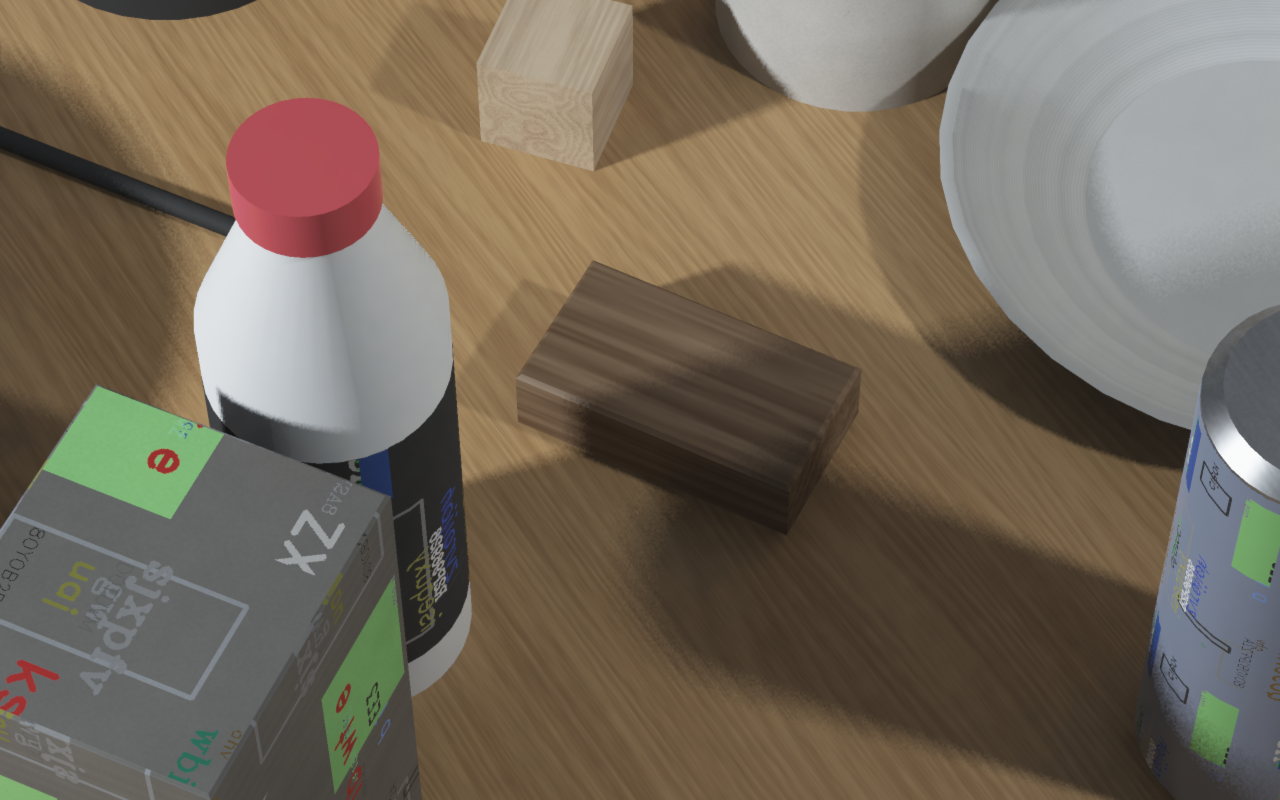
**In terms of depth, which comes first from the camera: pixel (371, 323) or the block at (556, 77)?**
pixel (371, 323)

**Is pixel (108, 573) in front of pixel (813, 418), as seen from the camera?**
yes

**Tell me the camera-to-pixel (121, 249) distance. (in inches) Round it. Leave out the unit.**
37

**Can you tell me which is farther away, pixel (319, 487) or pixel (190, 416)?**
pixel (190, 416)

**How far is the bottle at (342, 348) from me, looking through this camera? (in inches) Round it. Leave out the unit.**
30

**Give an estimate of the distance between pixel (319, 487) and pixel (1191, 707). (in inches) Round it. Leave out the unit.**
8

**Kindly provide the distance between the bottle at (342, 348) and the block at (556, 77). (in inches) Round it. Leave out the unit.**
7

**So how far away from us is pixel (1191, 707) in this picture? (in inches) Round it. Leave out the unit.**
32

